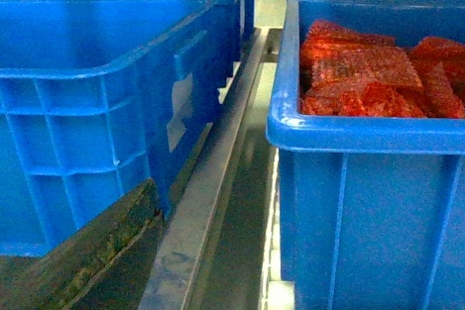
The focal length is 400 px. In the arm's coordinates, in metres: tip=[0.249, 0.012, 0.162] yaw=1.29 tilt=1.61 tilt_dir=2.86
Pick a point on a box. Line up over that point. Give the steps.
Box: pixel (72, 106)
Spot straight below the gripper: below the image
Error right in the image ≈ -0.154 m
Error up in the image ≈ 0.156 m
Image right, in the arm's axes = (cos(yaw), sin(yaw)) = (cos(1.29), sin(1.29)) = (0.277, 0.961)
Image up, in the arm's axes = (-sin(yaw), cos(yaw)) = (-0.961, 0.277)
Move = error right × image right + error up × image up = -0.154 × (0.277, 0.961) + 0.156 × (-0.961, 0.277) = (-0.193, -0.105) m
Goal = tip + move = (0.249, 0.012) + (-0.193, -0.105) = (0.056, -0.093) m
Length of the move = √((-0.193)² + (-0.105)²) = 0.220 m
Lined up to begin with (within 0.02 m)? 0.220 ≥ 0.02, so no
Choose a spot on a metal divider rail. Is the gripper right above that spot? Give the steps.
Metal divider rail: pixel (211, 204)
Spot straight below the gripper: below the image
Error right in the image ≈ -0.081 m
Error up in the image ≈ 0.212 m
Image right, in the arm's axes = (cos(yaw), sin(yaw)) = (cos(1.29), sin(1.29)) = (0.277, 0.961)
Image up, in the arm's axes = (-sin(yaw), cos(yaw)) = (-0.961, 0.277)
Move = error right × image right + error up × image up = -0.081 × (0.277, 0.961) + 0.212 × (-0.961, 0.277) = (-0.226, -0.019) m
Goal = tip + move = (0.249, 0.012) + (-0.226, -0.019) = (0.023, -0.007) m
Length of the move = √((-0.226)² + (-0.019)²) = 0.227 m
Lined up (within 0.02 m)? 0.227 ≥ 0.02, so no
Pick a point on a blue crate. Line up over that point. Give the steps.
Blue crate: pixel (428, 195)
Spot straight below the gripper: below the image
Error right in the image ≈ 0.076 m
Error up in the image ≈ 0.106 m
Image right, in the arm's axes = (cos(yaw), sin(yaw)) = (cos(1.29), sin(1.29)) = (0.277, 0.961)
Image up, in the arm's axes = (-sin(yaw), cos(yaw)) = (-0.961, 0.277)
Move = error right × image right + error up × image up = 0.076 × (0.277, 0.961) + 0.106 × (-0.961, 0.277) = (-0.081, 0.102) m
Goal = tip + move = (0.249, 0.012) + (-0.081, 0.102) = (0.168, 0.114) m
Length of the move = √((-0.081)² + 0.102²) = 0.130 m
Lined up to begin with (within 0.02 m)? 0.130 ≥ 0.02, so no
